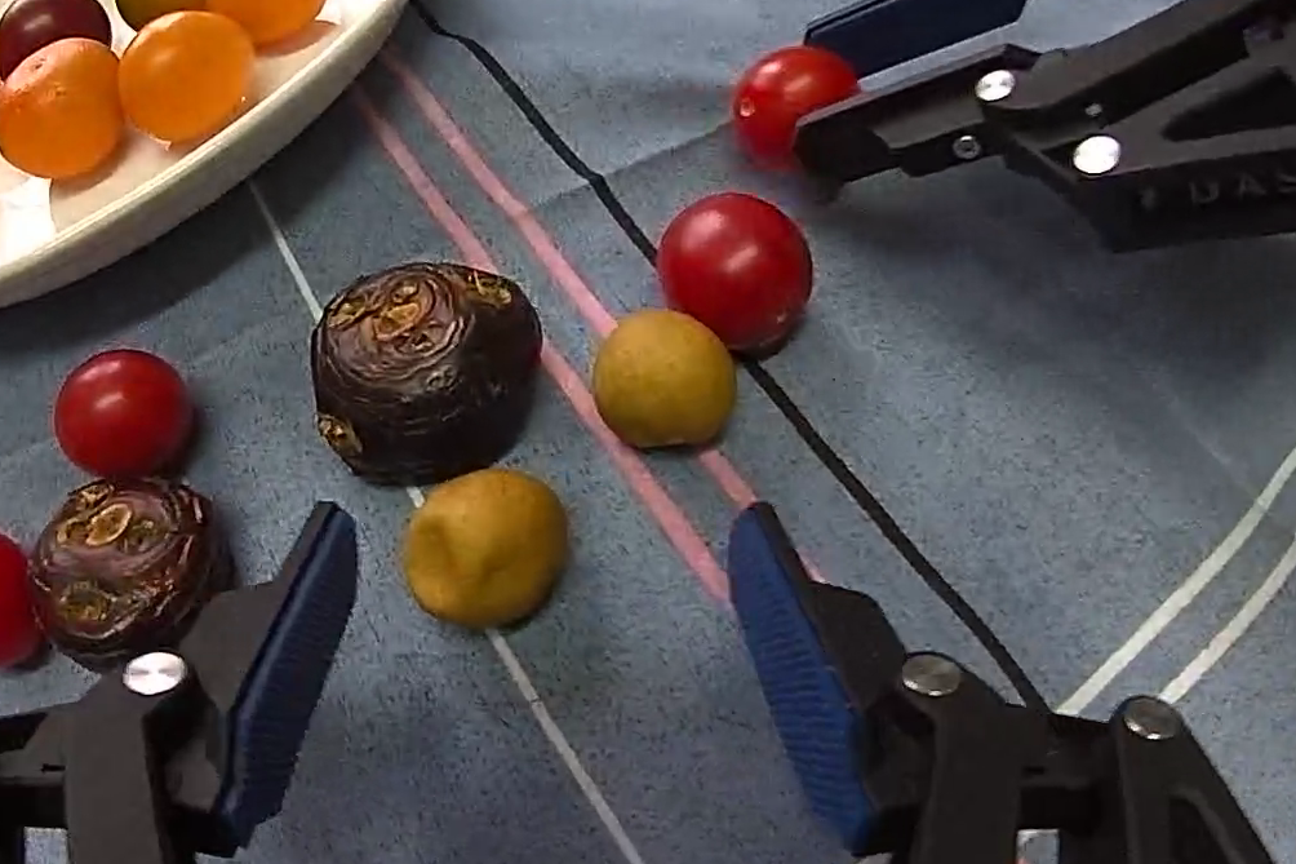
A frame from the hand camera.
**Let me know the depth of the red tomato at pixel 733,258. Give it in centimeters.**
roughly 14.5cm

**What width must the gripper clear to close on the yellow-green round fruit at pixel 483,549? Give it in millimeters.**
roughly 27mm

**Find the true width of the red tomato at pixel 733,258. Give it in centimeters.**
roughly 3.1cm

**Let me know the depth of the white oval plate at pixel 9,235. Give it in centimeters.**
roughly 19.2cm

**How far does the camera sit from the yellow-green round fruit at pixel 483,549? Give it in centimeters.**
roughly 12.1cm

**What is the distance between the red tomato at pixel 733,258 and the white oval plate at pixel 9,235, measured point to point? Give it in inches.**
roughly 7.7in

